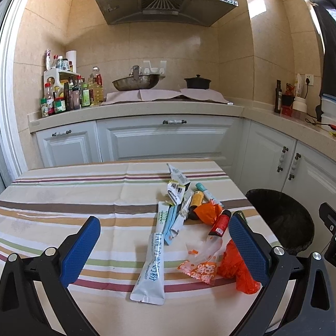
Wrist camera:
[INFO] depth reading for point (125, 60): 39.7 in
[INFO] camera range to the long white sachet at (152, 263): 6.9 in
[INFO] point (82, 130) distance from viewpoint: 27.1 in
